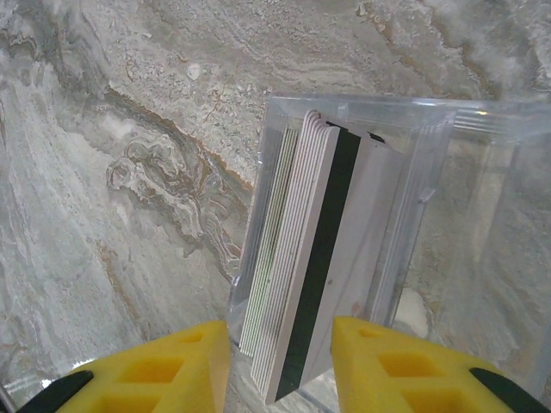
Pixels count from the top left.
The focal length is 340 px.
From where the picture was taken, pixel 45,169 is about 11.8 inches away.
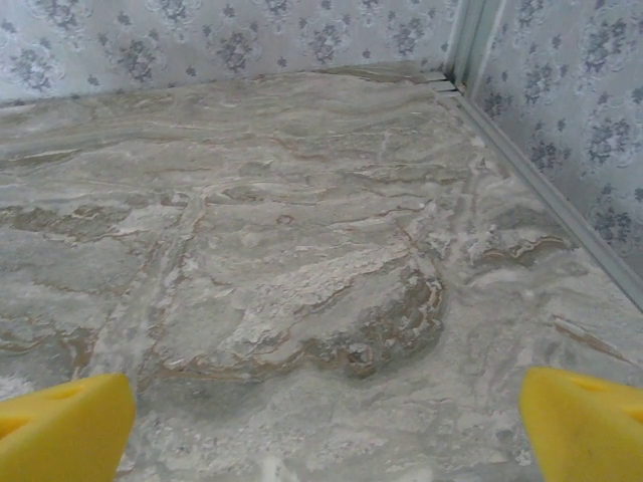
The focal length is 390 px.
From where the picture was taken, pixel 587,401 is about 2.9 inches away.
